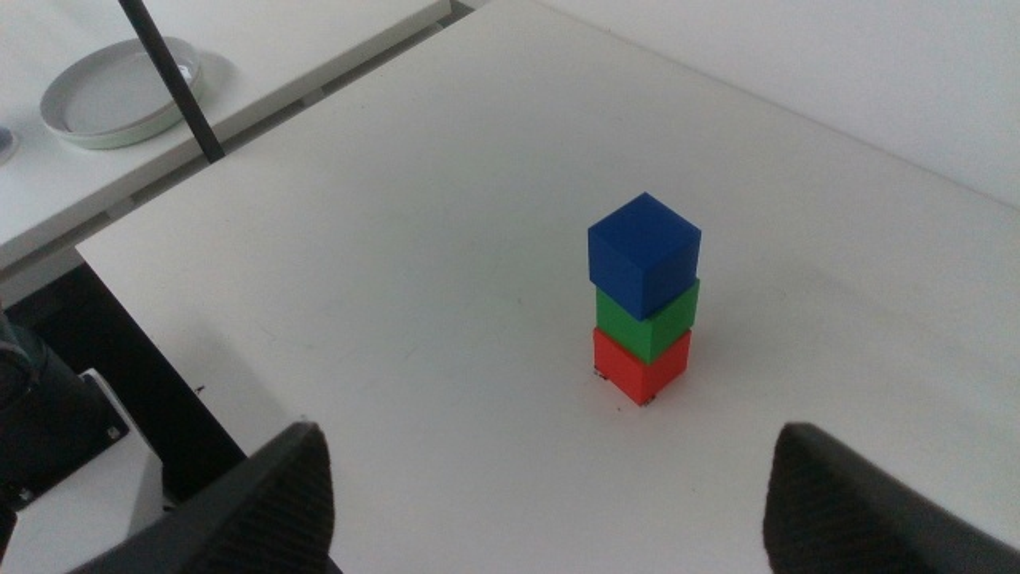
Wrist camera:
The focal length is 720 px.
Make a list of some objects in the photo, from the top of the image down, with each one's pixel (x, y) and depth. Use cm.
- white plate: [115, 96]; 83.2 cm
- blue cube: [643, 254]; 42.3 cm
- green cube: [649, 338]; 46.6 cm
- red cube: [641, 381]; 50.7 cm

